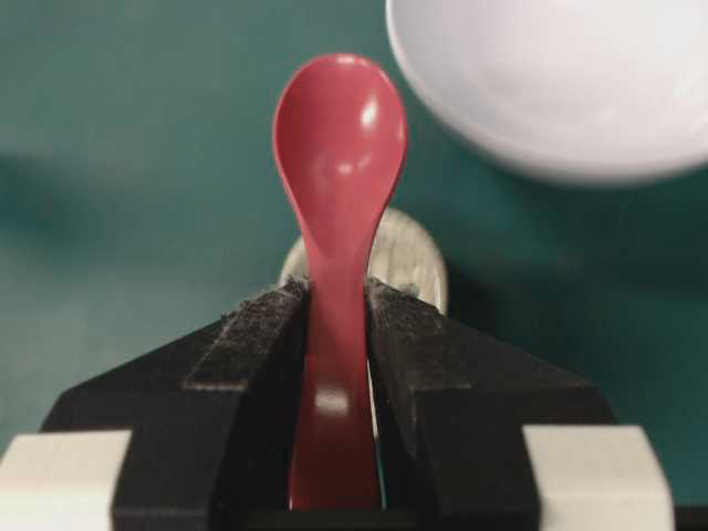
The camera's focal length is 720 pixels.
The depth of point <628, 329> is 10.6 inches.
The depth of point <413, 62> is 9.9 inches.
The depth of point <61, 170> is 13.4 inches.
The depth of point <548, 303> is 11.0 inches.
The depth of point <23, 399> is 11.5 inches.
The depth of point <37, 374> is 11.6 inches.
